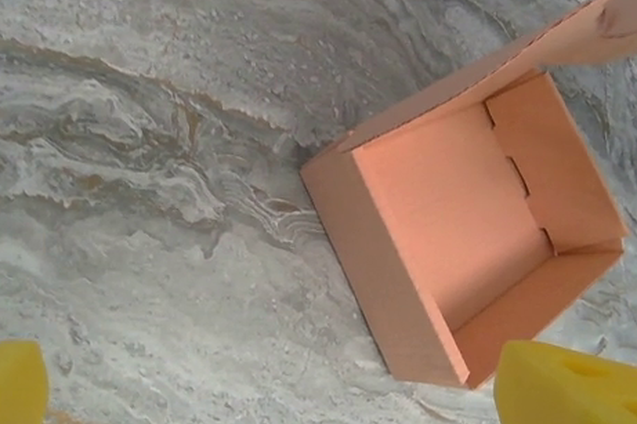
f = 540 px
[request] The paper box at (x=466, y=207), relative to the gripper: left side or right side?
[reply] right
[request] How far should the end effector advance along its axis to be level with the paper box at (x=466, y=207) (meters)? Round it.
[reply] about 0.19 metres
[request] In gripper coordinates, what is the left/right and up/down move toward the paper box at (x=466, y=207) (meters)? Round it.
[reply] right 0.11 metres; down 0.07 metres
